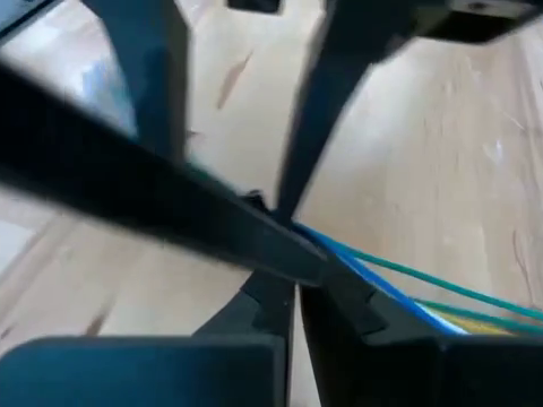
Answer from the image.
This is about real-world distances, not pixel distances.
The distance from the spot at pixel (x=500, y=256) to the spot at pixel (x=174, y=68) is 14.0cm.
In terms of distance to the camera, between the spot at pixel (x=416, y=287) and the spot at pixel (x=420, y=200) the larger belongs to the spot at pixel (x=420, y=200).
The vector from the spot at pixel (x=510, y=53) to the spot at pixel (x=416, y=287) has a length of 19.5cm.
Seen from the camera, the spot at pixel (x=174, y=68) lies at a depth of 9.6cm.
